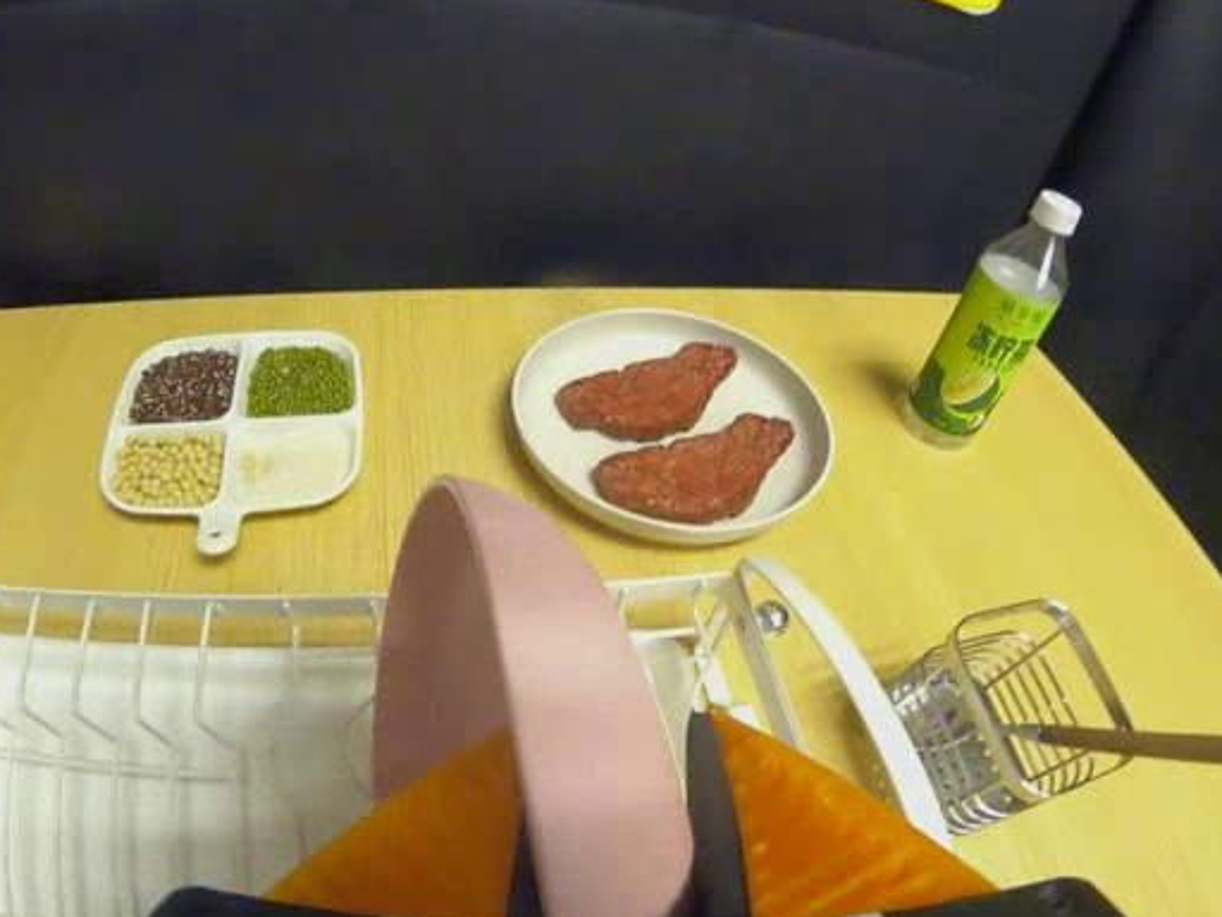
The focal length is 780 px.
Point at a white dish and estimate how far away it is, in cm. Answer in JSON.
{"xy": [671, 428], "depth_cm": 48.1}
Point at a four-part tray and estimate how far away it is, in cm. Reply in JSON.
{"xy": [237, 419], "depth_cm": 41.5}
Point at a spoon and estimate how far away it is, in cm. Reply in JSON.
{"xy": [1132, 746], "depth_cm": 23.7}
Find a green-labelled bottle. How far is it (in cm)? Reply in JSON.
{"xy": [994, 330], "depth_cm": 45.6}
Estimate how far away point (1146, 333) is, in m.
0.836
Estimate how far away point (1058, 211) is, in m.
0.407
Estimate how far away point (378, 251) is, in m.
0.598
